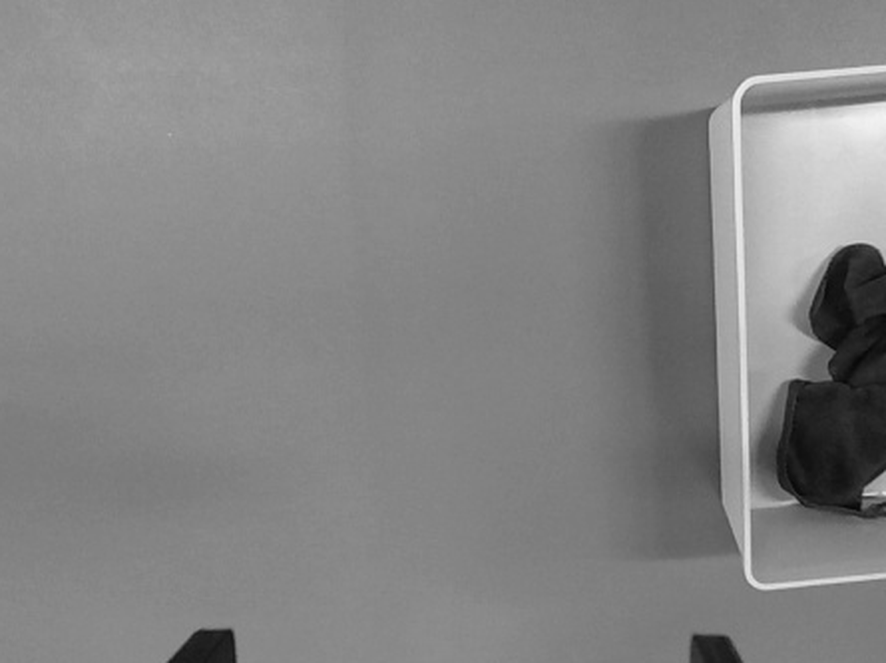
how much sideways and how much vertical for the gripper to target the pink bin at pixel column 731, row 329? 15.0 cm to the right and 4.7 cm up, roughly.
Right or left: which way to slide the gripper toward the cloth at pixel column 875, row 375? The cloth at pixel column 875, row 375? right.
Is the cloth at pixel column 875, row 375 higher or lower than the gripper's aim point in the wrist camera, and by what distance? I'd say 1.5 cm up.
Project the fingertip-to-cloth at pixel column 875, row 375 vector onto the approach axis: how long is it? It's 36.6 cm.
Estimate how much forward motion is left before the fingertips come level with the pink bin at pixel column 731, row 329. 34.3 cm from the fingertips.
